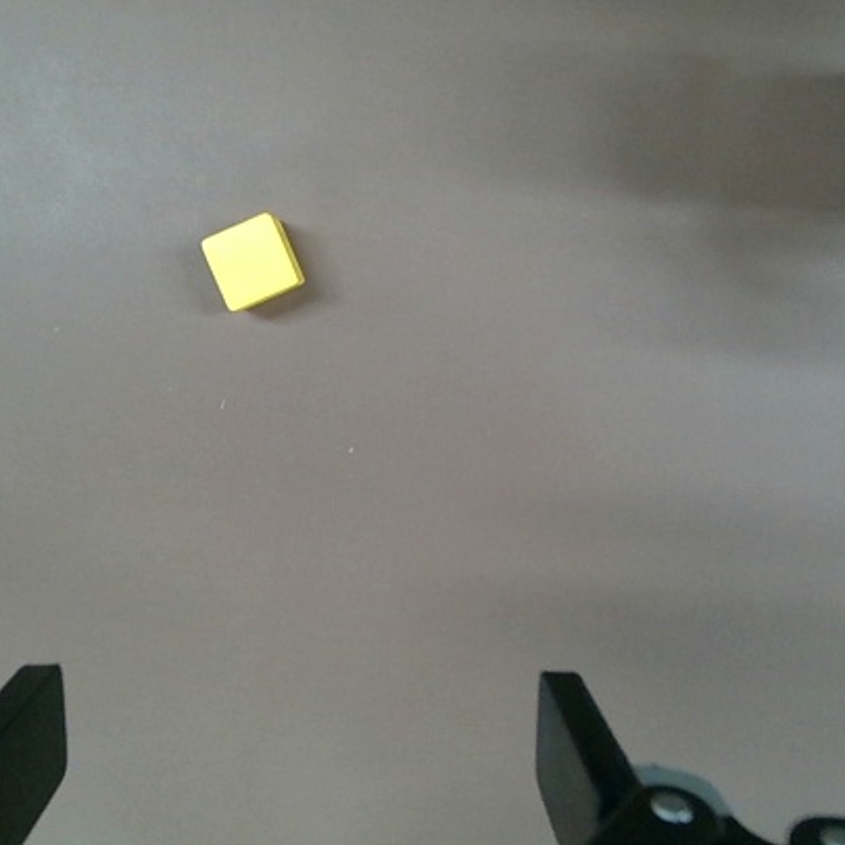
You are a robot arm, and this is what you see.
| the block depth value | 20 in |
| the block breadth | 2 in |
